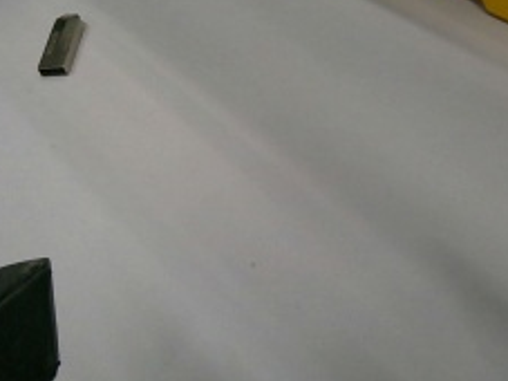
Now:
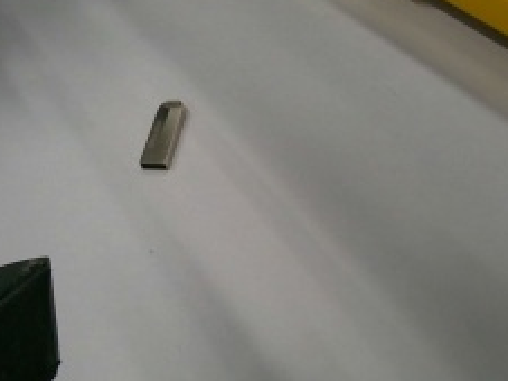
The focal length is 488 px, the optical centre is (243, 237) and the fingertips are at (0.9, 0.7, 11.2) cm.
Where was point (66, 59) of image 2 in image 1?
out of view
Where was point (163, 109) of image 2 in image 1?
[60, 22]
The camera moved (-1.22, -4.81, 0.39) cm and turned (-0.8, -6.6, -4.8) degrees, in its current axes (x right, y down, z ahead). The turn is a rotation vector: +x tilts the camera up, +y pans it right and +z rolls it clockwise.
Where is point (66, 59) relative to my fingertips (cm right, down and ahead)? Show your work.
Same point in image 1: out of view, so can't triangulate
Estimated depth ≈ 26.2 cm
Right of the camera = (x − centre x) × depth ÷ focal length = (66 − 243) × 26.2 ÷ 488 = -9.5 cm
Down from the camera = (y − centre y) × depth ÷ focal length = (59 − 237) × 26.2 ÷ 488 = -9.6 cm
Offset = (right, down, depth) − fingertips = (-9.5, -9.6, 26.2) − (0.9, 0.7, 11.2) = (-10.4, -10.3, 15.0) cm
Between the fingers? no
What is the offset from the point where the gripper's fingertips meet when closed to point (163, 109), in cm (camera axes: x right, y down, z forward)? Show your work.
Same point in image 1: (60, 22)
Lens distortion: small
With the camera's turn undone = (60, 22) rotated by (0.8, 6.6, 4.8) degrees = (139, 9)
Disparity in y = 9 − 109 = -100 px
Pixels from centre = 9 − 237 = -228 px
Depth = (focal length × move down − pixels from centre × move ahead) ÷ disparity = (488 × (-4.81) − (-228) × 0.39) ÷ (-100) = (-2347.28 − (-88.92)) ÷ (-100) = -2258.36 ÷ (-100) = 22.6 cm
Right of the camera = (x − centre x) × depth ÷ focal length = (163 − 243) × 22.6 ÷ 488 = -3.7 cm
Down from the camera = (y − centre y) × depth ÷ focal length = (109 − 237) × 22.6 ÷ 488 = -5.9 cm
Offset = (right, down, depth) − fingertips = (-3.7, -5.9, 22.6) − (0.9, 0.7, 11.2) = (-4.6, -6.6, 11.4) cm
Between the fingers? no
